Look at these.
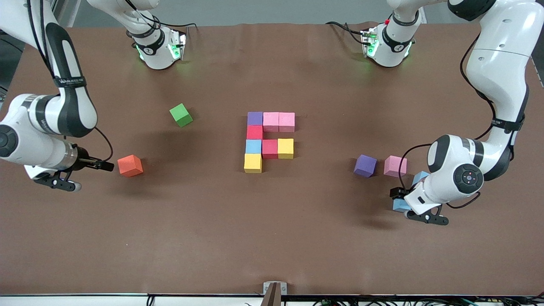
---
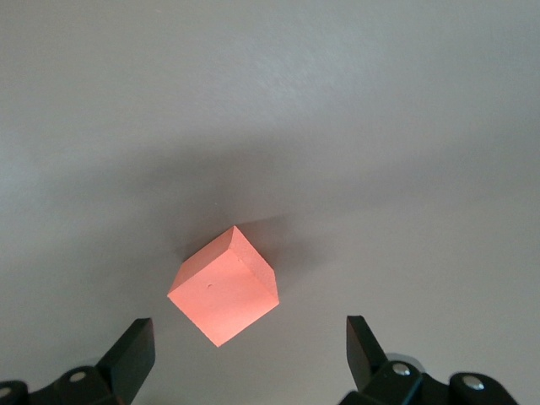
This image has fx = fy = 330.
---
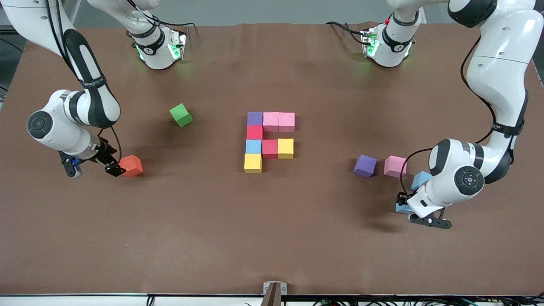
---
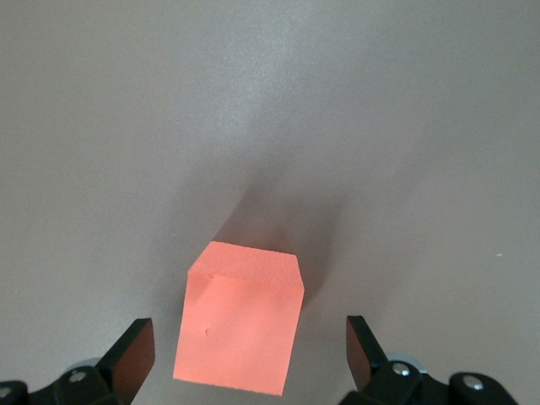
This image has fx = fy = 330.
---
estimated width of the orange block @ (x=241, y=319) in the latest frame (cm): 6.0
